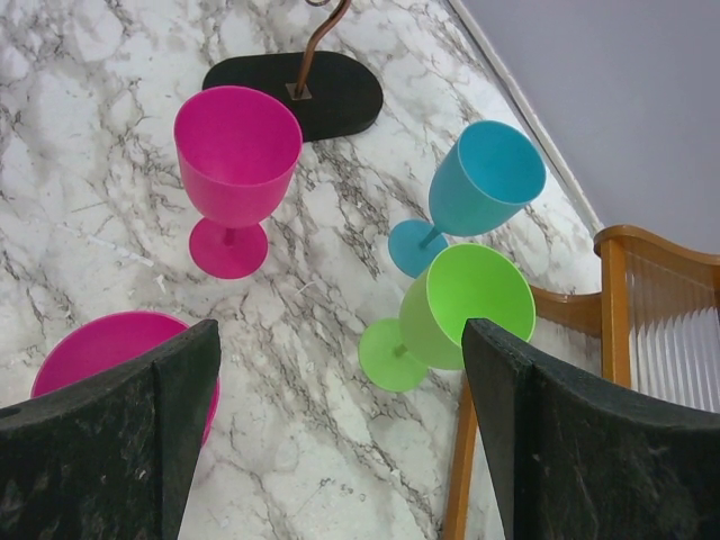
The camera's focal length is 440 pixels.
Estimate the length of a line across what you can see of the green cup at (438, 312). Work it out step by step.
Real size ≈ 7.0 cm
Edge pixels: (422, 275), (463, 367)
Apparent size = sqrt((463 - 422)^2 + (367 - 275)^2) = 101 px
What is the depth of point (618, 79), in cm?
55.6
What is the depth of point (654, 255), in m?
0.37
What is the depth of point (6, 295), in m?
0.36
